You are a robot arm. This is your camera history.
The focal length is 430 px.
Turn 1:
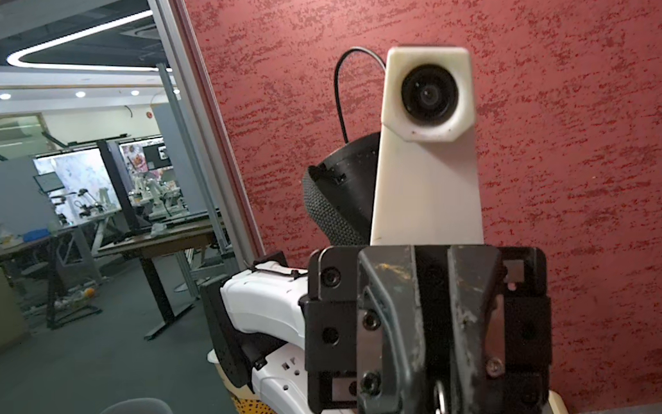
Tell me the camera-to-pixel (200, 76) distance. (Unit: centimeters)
70.0
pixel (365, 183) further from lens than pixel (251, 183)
no
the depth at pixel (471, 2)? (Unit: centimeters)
55.8
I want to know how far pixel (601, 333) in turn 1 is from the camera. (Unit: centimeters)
59.6
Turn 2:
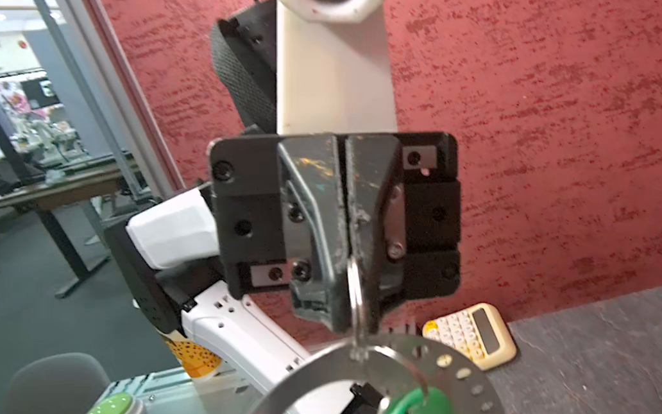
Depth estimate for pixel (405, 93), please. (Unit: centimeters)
61.8
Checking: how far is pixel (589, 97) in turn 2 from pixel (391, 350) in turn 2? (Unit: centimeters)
61.9
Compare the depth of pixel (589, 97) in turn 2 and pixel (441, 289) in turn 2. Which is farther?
pixel (589, 97) in turn 2
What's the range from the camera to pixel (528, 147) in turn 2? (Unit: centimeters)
61.2
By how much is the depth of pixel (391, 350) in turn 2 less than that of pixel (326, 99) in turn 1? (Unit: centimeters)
55.0
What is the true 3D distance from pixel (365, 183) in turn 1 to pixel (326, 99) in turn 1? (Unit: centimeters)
42.3
